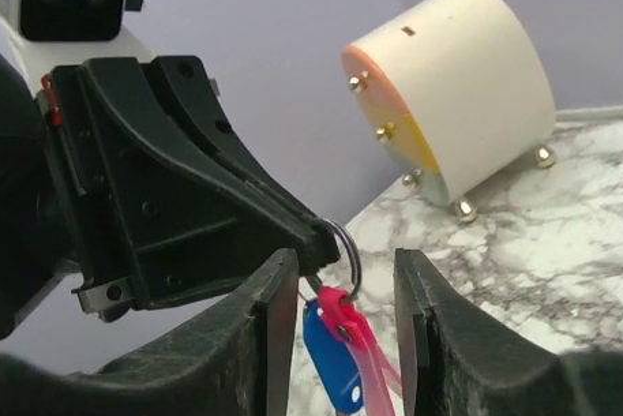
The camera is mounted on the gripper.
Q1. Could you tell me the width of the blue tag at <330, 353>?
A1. 1.3 centimeters

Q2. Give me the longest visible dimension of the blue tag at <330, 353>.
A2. 4.0 centimeters

